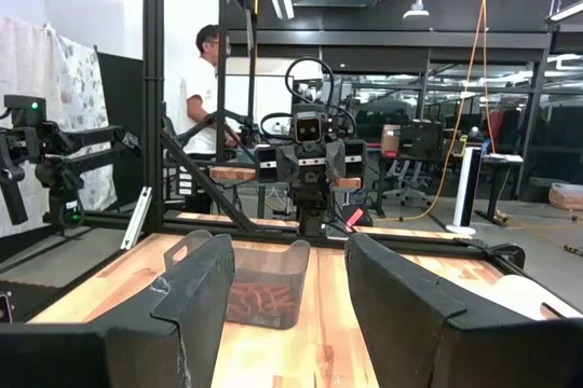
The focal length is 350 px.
In gripper-forward terms, how far away is the dark translucent basket near (265, 302) from the tips? Roughly is fine.
about 11 inches
To point the jaws dead-on at the dark translucent basket near (265, 302), how much should they move horizontally and vertically in the gripper's own frame? Roughly is fine.
left: 0 inches, down: 9 inches
